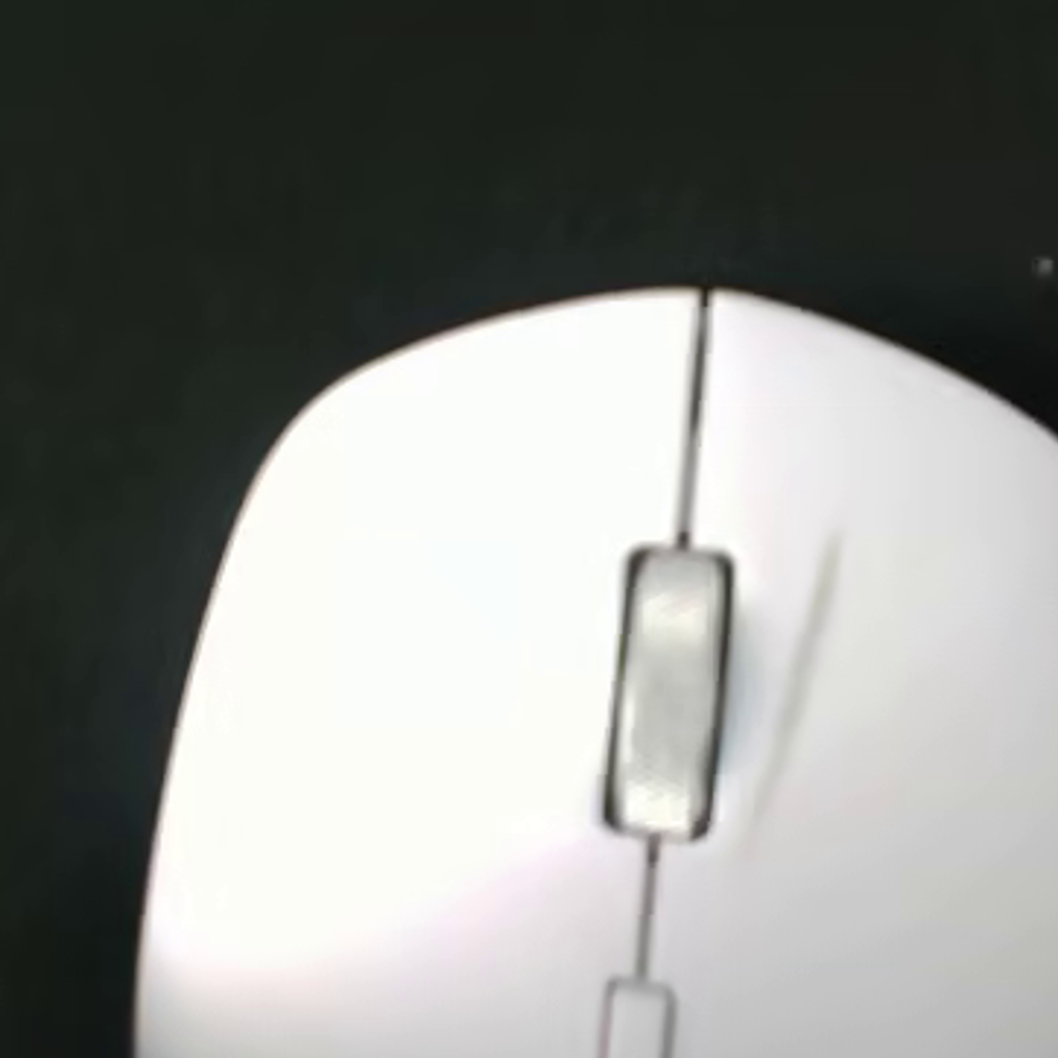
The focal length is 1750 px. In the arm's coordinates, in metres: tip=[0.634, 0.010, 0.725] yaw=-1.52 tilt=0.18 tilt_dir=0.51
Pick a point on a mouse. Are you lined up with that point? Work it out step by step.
Mouse: at (752, 758)
Where the gripper would land: (582, 957)
Offset right in the picture ~ 0.011 m
Offset up in the picture ~ 0.015 m
Picture right, in the arm's axes = (cos(yaw), sin(yaw)) = (cos(-1.52), sin(-1.52)) = (0.051, -0.999)
Picture up, in the arm's axes = (-sin(yaw), cos(yaw)) = (0.999, 0.051)
Move = offset right * picture right + offset up * picture up = 0.011 * (0.051, -0.999) + 0.015 * (0.999, 0.051) = (0.016, -0.010) m
New position = tip + move = (0.634, 0.010) + (0.016, -0.010) = (0.650, 0.000) m
Distance to move = sqrt(0.016**2 + (-0.010)**2) = 0.019 m
Lined up (within 0.02 m)? 0.019 < 0.02, so yes
